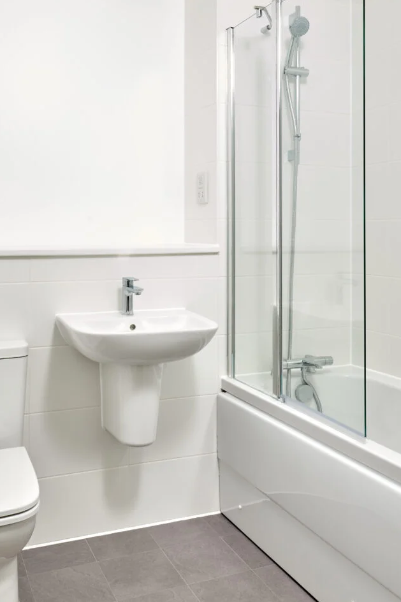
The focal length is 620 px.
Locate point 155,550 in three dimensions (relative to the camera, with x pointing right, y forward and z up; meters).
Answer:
(-0.17, 2.31, -0.91)

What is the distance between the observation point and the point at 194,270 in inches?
97.8

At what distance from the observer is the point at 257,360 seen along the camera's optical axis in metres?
2.37

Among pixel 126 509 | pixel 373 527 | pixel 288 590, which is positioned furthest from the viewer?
pixel 126 509

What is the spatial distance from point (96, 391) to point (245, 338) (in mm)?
614

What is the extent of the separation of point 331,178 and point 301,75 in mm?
380

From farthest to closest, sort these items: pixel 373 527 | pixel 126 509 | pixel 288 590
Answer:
pixel 126 509, pixel 288 590, pixel 373 527

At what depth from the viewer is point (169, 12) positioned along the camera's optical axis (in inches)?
104

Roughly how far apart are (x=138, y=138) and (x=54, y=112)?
376mm

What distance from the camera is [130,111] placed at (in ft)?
8.55

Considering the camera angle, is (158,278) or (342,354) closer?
(342,354)

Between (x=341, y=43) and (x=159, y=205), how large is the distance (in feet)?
3.73

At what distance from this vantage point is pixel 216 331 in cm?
230

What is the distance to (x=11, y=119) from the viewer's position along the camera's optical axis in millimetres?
2397

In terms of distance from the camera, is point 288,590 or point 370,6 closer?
point 288,590

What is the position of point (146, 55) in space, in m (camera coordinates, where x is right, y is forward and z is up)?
(-0.24, 2.62, 1.07)

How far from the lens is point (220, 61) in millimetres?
2440

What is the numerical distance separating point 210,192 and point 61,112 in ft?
2.29

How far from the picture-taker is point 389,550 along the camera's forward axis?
1.64 meters

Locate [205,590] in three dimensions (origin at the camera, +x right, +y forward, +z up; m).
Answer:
(0.01, 2.07, -0.94)

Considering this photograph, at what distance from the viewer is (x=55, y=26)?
2.45 metres

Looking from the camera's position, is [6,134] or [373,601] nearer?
[373,601]

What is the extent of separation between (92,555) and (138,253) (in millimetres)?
1114
